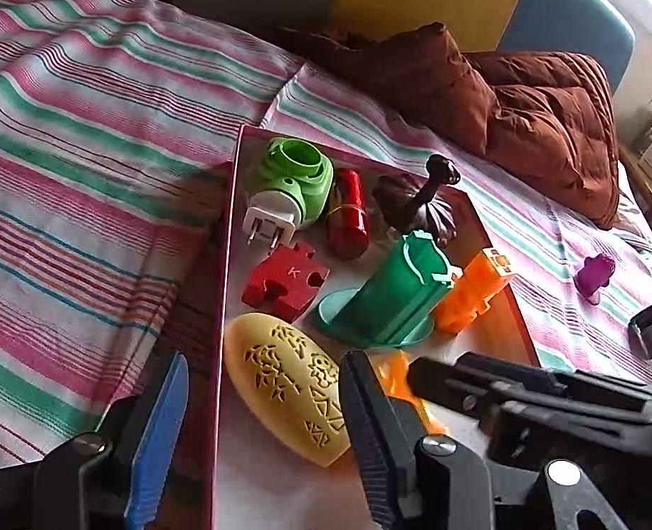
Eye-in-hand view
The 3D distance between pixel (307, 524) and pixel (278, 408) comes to 5.3cm.
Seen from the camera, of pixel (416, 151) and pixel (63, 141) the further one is pixel (416, 151).
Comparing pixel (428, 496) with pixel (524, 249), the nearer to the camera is pixel (428, 496).
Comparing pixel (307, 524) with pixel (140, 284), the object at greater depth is pixel (140, 284).
